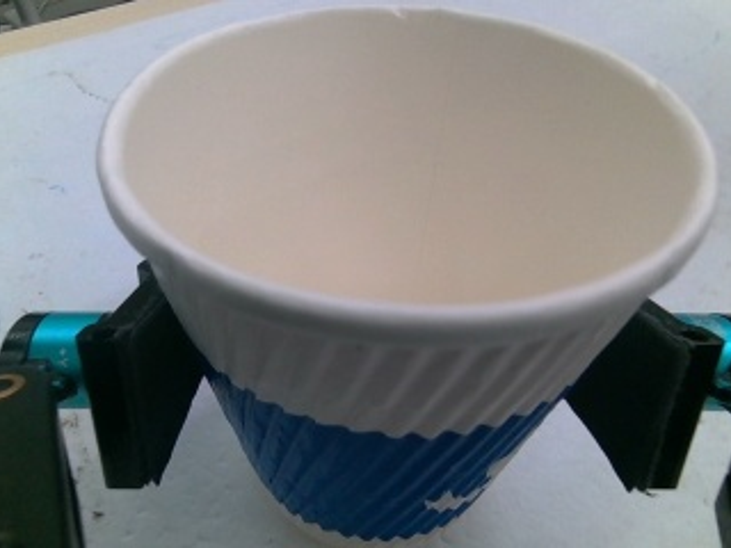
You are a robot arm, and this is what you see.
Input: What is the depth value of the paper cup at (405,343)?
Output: About 4.7 centimetres.
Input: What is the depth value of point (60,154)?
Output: About 19.7 centimetres.
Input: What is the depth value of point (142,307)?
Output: About 7.4 centimetres.
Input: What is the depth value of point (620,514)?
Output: About 12.9 centimetres.
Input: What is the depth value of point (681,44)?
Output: About 30.0 centimetres.
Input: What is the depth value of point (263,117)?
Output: About 8.7 centimetres.
